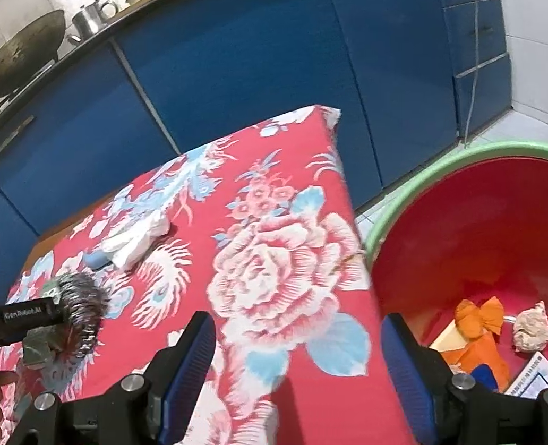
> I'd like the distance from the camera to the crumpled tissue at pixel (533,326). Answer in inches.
11.3 in
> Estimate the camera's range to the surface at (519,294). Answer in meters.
0.324 m
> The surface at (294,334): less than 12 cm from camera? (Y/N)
N
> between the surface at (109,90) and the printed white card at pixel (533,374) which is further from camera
the surface at (109,90)
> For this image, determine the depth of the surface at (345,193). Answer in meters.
0.251 m
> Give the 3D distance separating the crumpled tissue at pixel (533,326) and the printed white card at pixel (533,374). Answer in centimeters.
6.2 cm
